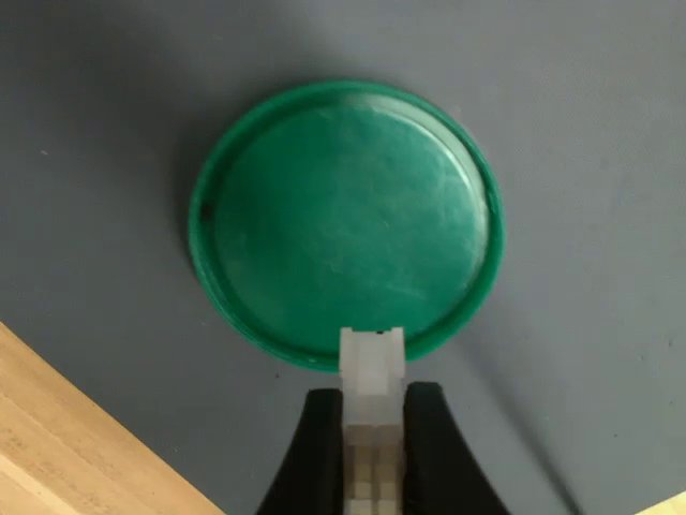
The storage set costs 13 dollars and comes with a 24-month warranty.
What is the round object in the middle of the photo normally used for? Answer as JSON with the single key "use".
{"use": "covering a container"}
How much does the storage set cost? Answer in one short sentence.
The storage set costs 13 dollars.
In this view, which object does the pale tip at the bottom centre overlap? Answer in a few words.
the green lid's edge
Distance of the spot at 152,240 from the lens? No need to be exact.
189 millimeters
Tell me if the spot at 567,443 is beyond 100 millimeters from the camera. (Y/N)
Y
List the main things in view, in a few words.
green lid, grey surface, light wood, gripper
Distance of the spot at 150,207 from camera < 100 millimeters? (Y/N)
N
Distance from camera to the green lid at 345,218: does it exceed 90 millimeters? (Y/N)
Y
